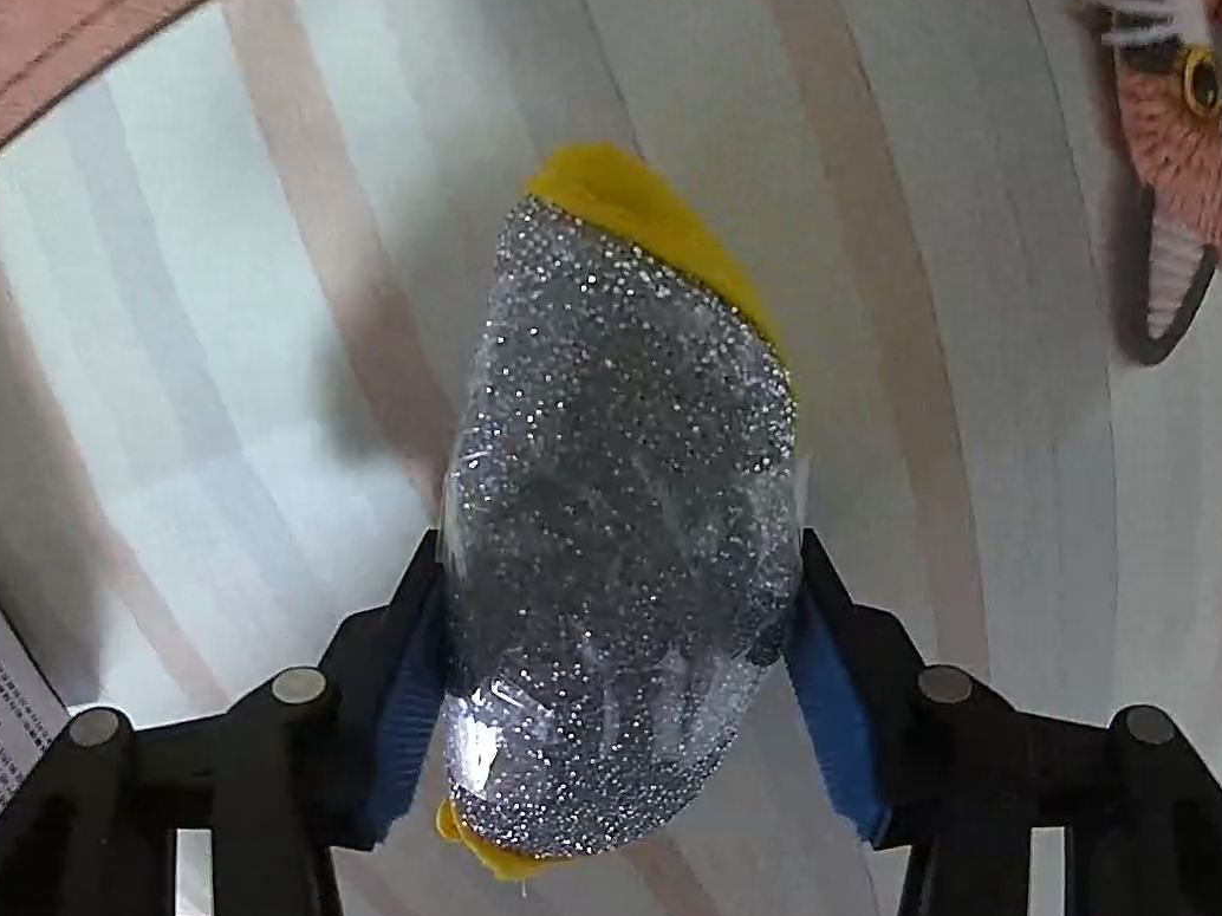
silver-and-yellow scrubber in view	yes
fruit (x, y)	fruit not visible
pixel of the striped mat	x=907, y=141
